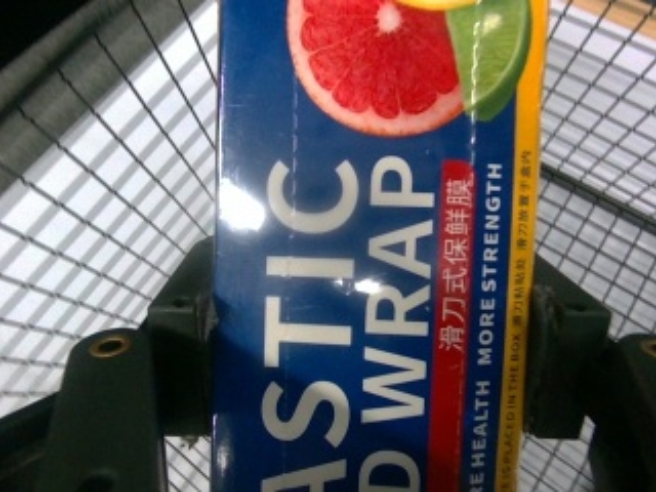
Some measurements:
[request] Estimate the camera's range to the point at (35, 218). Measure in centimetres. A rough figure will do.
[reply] approximately 26 cm
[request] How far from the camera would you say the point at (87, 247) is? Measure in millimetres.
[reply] approximately 254 mm
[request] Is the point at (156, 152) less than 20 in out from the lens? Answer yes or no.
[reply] yes
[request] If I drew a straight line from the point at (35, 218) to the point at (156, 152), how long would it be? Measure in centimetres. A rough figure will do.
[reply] approximately 8 cm
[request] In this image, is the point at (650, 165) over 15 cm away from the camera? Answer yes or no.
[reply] yes
